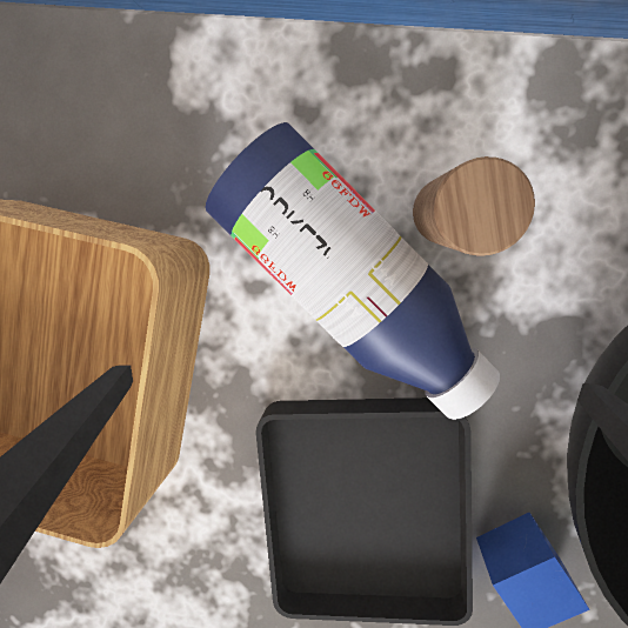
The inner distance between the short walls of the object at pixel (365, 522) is 11cm.
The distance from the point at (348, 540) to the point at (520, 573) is 8cm.
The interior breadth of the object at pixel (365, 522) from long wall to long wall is 10cm.
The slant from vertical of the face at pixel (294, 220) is 87 degrees.
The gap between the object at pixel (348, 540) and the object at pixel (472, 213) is 8cm.
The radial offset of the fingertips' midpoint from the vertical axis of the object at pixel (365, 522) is 11cm.
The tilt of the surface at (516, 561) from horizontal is 90 degrees.
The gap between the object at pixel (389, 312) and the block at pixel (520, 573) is 8cm.
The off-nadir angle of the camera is 14 degrees.
